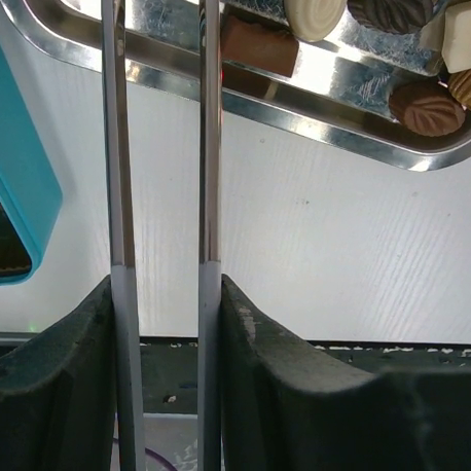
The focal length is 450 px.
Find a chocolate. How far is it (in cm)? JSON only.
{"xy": [425, 108], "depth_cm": 21.6}
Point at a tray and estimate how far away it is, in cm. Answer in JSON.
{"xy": [328, 103], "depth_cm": 23.0}
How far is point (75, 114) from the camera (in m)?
0.243
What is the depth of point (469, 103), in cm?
20.5
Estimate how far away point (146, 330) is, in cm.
36.8
